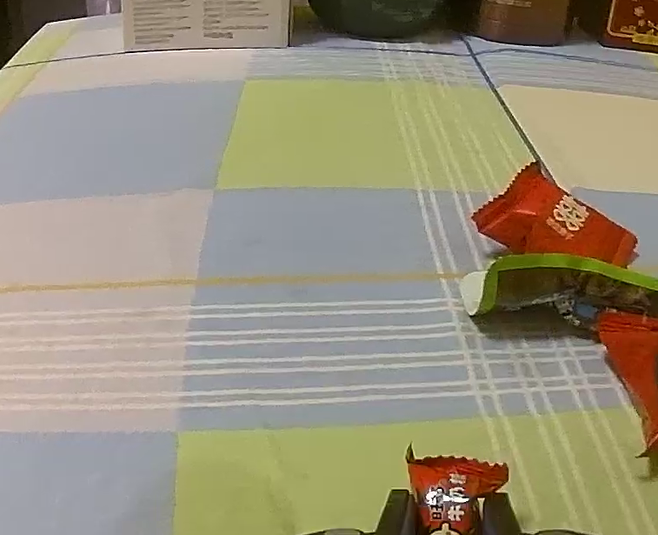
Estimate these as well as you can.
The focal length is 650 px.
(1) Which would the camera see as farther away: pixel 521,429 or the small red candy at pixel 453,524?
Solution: Pixel 521,429.
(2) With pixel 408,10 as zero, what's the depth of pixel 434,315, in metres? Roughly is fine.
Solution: About -0.24 m.
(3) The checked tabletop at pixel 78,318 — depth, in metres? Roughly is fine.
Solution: About 0.24 m.
